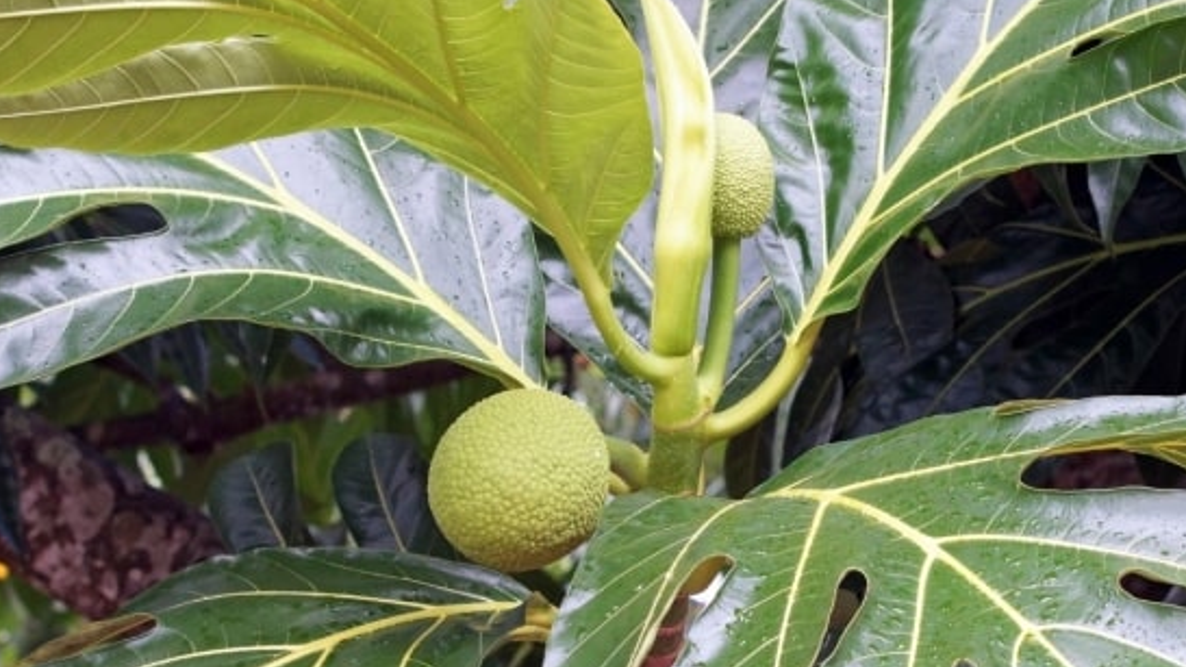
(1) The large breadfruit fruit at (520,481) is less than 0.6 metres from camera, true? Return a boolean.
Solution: false
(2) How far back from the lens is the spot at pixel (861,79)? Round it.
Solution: 1.6 metres
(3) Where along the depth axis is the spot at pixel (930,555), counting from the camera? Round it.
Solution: 1.3 metres
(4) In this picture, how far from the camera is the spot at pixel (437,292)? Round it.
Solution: 1.6 metres
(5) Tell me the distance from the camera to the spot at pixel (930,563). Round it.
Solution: 1.3 metres
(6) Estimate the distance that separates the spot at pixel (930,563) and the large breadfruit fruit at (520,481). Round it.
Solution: 0.2 metres
